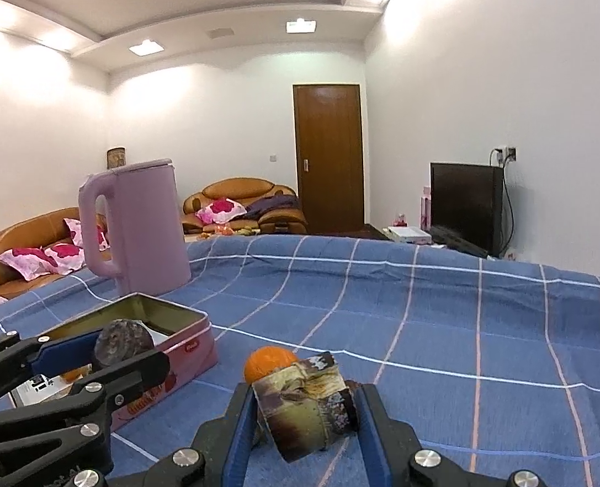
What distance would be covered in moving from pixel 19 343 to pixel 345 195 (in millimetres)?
4571

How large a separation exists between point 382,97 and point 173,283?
12.158 ft

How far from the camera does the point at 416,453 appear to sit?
68 millimetres

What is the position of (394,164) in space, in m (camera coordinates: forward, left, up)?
(3.430, -0.980, 0.863)

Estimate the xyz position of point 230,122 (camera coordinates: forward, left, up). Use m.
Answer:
(4.264, 0.908, 1.643)

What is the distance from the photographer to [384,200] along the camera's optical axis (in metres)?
3.911

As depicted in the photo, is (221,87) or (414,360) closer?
(414,360)

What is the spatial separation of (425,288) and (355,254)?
0.113 metres

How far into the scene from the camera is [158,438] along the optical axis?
0.667 feet

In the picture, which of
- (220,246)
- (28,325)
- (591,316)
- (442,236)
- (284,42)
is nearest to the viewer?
(591,316)

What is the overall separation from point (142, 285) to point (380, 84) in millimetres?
3827

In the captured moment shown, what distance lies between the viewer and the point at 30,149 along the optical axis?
255.4 centimetres

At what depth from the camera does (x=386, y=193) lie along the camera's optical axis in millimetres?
3803

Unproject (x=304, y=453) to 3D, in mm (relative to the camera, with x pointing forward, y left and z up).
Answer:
(96, -2, -68)

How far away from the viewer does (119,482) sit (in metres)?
0.059

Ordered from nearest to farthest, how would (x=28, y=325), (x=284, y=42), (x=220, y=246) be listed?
(x=28, y=325), (x=220, y=246), (x=284, y=42)

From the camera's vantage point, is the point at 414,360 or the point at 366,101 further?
the point at 366,101

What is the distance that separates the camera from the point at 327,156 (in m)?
4.455

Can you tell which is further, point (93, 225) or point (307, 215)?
point (307, 215)

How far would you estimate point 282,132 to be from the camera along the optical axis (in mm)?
4339

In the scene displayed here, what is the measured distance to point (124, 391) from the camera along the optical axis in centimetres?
12.1

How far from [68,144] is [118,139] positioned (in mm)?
1020

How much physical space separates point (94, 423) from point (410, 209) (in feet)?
10.470
